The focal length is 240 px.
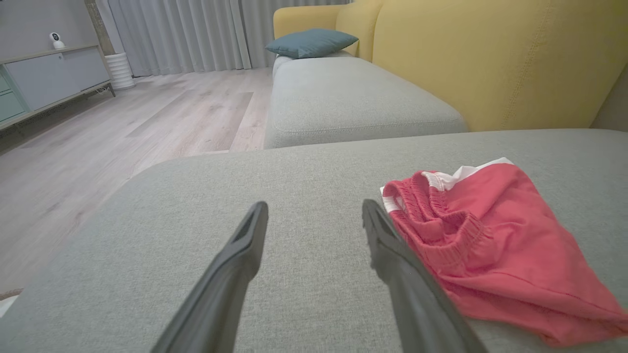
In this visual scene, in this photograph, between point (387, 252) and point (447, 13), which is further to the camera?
point (447, 13)

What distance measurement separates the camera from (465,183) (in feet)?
0.825

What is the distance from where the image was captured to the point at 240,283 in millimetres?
73

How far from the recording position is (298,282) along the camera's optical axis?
0.212 m

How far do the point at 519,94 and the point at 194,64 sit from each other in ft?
12.567

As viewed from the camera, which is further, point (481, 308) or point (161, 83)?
point (161, 83)

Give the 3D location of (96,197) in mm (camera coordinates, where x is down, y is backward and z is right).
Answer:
(44, -976, -914)

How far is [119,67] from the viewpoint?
2542 mm

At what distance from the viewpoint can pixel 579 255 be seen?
180 mm

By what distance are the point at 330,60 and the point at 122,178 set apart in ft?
3.992

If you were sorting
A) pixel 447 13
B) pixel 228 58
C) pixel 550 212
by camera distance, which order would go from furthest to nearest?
pixel 228 58 → pixel 447 13 → pixel 550 212

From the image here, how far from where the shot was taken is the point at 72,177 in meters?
1.114

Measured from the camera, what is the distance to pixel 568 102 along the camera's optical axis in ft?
1.829

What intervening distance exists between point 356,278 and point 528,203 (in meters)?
0.182

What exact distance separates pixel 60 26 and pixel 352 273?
11.549 ft

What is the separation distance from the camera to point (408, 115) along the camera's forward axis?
2.082 feet

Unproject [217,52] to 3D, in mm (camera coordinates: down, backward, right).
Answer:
(-1863, -3255, -1337)

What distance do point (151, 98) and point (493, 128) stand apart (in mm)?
2708

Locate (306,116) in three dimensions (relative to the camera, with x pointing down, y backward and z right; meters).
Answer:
(-0.189, -0.641, -0.019)

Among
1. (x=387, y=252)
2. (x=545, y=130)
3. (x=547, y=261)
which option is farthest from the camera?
(x=545, y=130)

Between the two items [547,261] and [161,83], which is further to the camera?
[161,83]

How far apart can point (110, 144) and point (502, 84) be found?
1.905 meters

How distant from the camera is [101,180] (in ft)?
3.549
